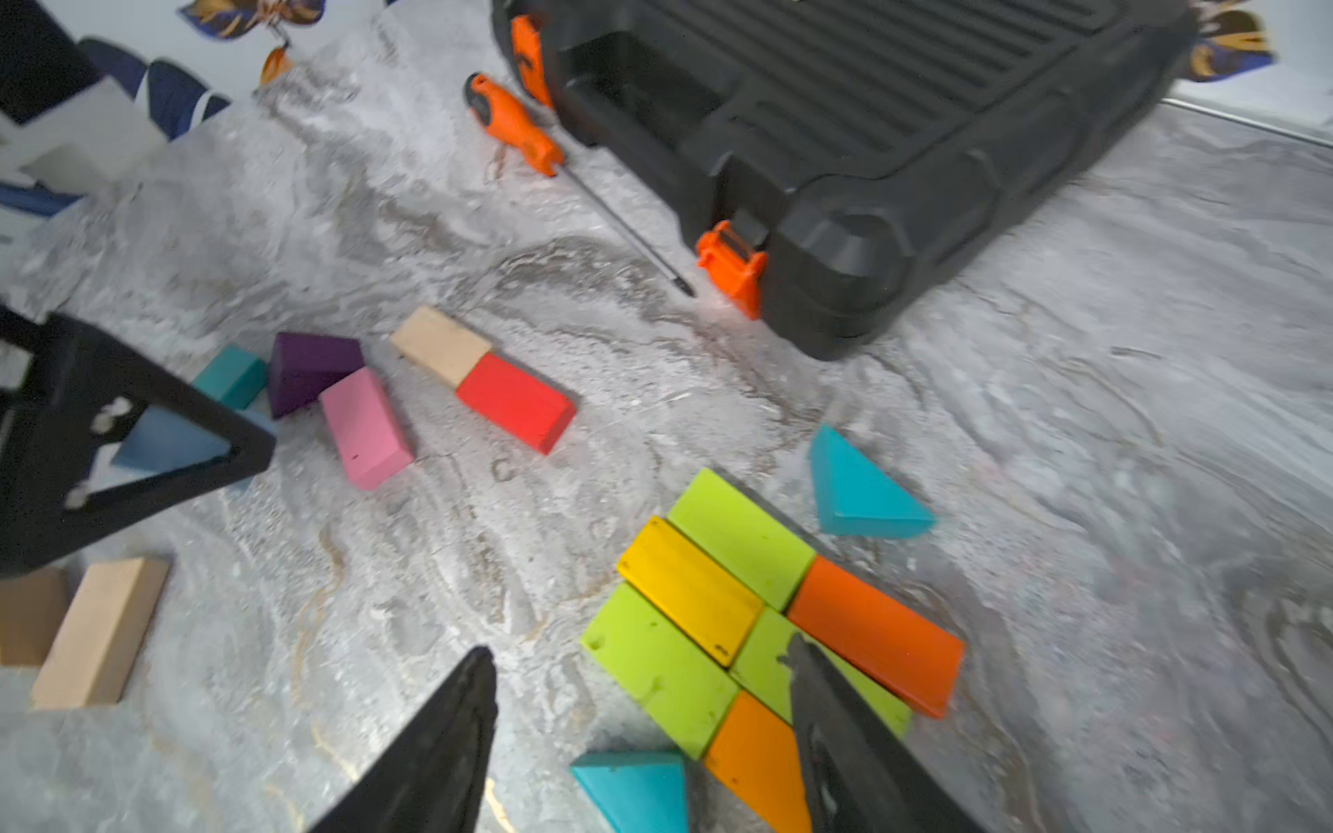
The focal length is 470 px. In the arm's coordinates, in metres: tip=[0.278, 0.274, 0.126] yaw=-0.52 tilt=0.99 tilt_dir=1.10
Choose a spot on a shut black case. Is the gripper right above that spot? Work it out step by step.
Shut black case: pixel (866, 110)
Spot straight below the gripper: (666, 686)
Offset right in the image ≈ 0.104 m
Offset up in the image ≈ 0.229 m
Image right, in the arm's axes = (cos(yaw), sin(yaw)) = (cos(-0.52), sin(-0.52)) = (0.868, -0.497)
Image up, in the arm's axes = (-sin(yaw), cos(yaw)) = (0.497, 0.868)
Move = offset right × image right + offset up × image up = 0.104 × (0.868, -0.497) + 0.229 × (0.497, 0.868) = (0.204, 0.147) m
New position = tip + move = (0.278, 0.274) + (0.204, 0.147) = (0.482, 0.421) m
Distance to move = √(0.204² + 0.147²) = 0.251 m
Lined up (within 0.02 m)? 0.251 ≥ 0.02, so no
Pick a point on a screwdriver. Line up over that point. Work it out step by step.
Screwdriver: pixel (516, 135)
Spot straight below the gripper: (666, 686)
Offset right in the image ≈ -0.104 m
Offset up in the image ≈ 0.327 m
Image right, in the arm's axes = (cos(yaw), sin(yaw)) = (cos(-0.52), sin(-0.52)) = (0.868, -0.497)
Image up, in the arm's axes = (-sin(yaw), cos(yaw)) = (0.497, 0.868)
Move = offset right × image right + offset up × image up = -0.104 × (0.868, -0.497) + 0.327 × (0.497, 0.868) = (0.072, 0.336) m
New position = tip + move = (0.278, 0.274) + (0.072, 0.336) = (0.350, 0.610) m
Distance to move = √(0.072² + 0.336²) = 0.344 m
Lined up to begin with (within 0.02 m)? 0.344 ≥ 0.02, so no
